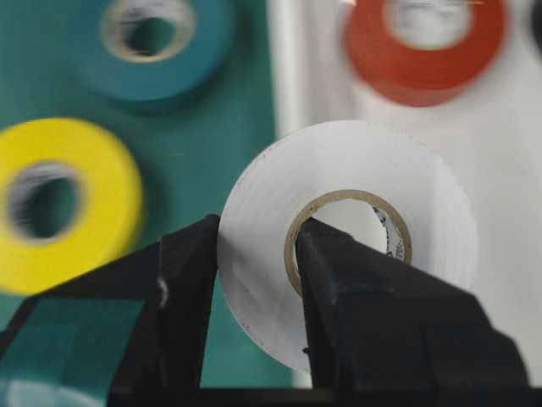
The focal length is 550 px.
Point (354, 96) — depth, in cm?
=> 26.5 cm.
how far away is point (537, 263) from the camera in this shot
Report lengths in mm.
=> 247 mm.
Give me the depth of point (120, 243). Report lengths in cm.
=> 22.9 cm.
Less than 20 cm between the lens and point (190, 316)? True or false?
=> True.
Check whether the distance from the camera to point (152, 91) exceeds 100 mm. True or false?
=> True.
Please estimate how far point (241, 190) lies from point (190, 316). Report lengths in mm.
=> 33 mm.
